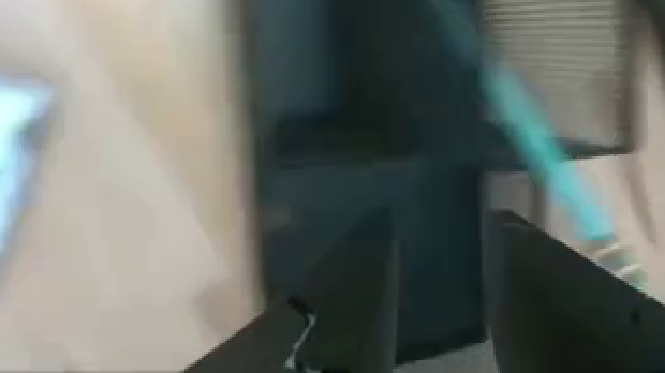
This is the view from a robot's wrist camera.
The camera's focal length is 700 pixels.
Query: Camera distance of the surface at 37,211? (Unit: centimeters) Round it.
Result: 25 centimeters
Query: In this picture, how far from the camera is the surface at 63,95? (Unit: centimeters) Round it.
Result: 25 centimeters
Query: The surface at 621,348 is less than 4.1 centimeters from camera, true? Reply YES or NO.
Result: NO
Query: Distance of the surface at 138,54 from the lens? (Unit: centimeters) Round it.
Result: 25 centimeters
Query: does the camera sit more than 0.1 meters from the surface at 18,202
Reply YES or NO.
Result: YES
